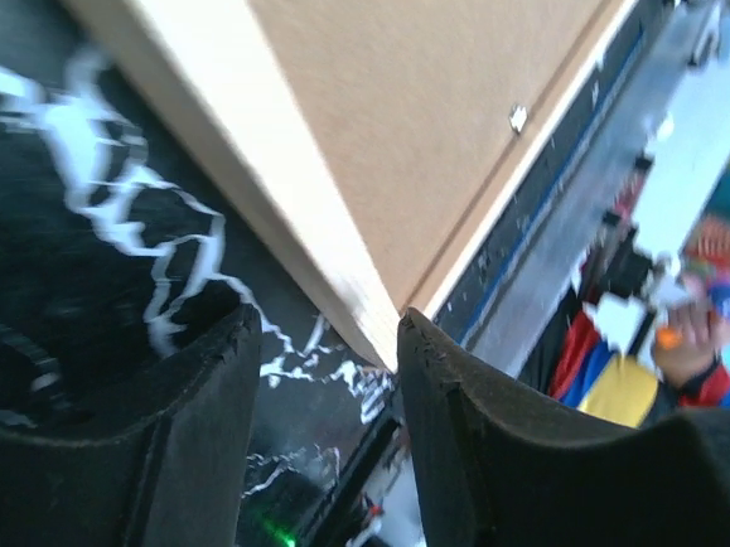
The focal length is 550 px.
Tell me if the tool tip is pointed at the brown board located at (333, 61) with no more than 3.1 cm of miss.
No.
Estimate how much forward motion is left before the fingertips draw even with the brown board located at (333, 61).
~3.2 cm.
